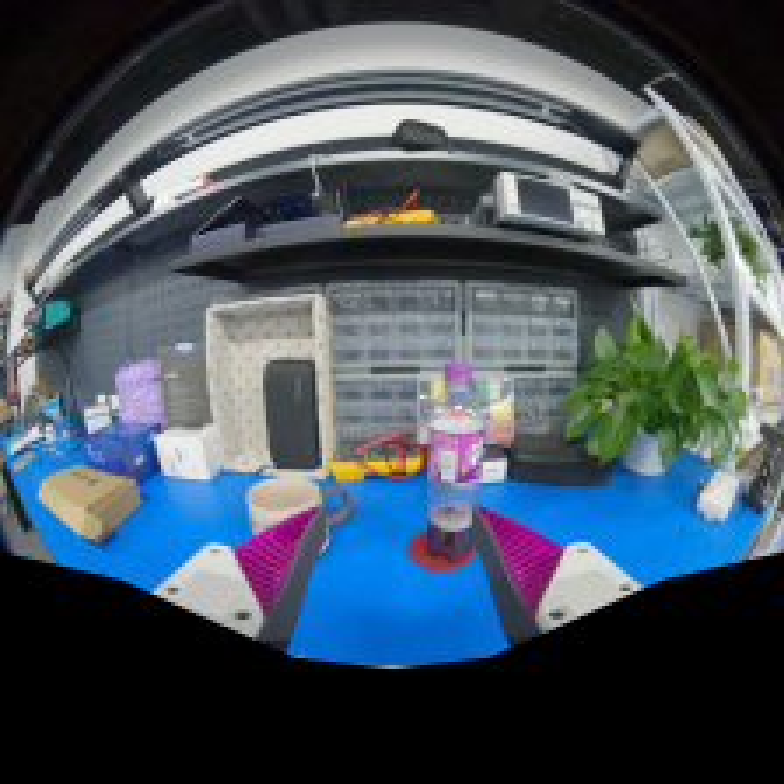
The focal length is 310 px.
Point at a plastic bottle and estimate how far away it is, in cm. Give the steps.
Location: (456, 439)
Endpoints: (428, 462), (481, 462)
Span in the image = 481 - 428 = 53 px
Real span: about 5.5 cm
Distance from the camera = focal length * real span / span in the image = 310 * 5.5 / 53 = 32.2 cm
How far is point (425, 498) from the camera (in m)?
0.494
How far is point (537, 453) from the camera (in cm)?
50.0
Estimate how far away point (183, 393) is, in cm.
57.6
